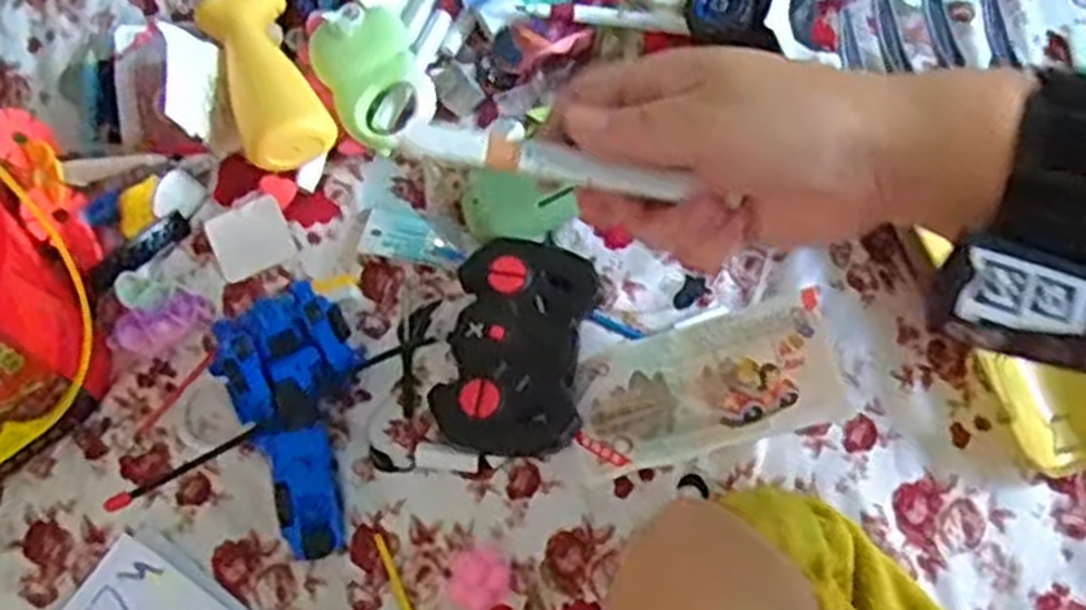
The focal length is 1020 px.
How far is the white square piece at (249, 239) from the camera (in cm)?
56.1
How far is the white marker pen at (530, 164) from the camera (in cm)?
36.7
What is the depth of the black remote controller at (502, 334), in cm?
51.0
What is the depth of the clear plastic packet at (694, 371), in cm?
48.2
